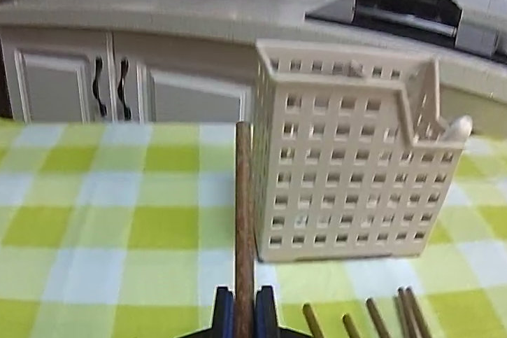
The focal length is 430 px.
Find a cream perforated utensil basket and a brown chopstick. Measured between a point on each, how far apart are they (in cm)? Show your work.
Cream perforated utensil basket: pixel (357, 156), depth ≈ 28.0 cm
Brown chopstick: pixel (380, 327), depth ≈ 27.3 cm
Gap in the image plane ≈ 11.6 cm
Depth gap = 28.0 − 27.3 = 0.7 cm
Distance = √(gap in the image plane² + depth gap²) = √(11.6² + 0.7²) = 11.6 cm
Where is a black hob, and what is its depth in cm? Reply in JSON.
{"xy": [342, 14], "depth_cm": 71.1}
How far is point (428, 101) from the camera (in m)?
0.325
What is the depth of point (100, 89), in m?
0.849
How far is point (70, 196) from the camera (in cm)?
38.1
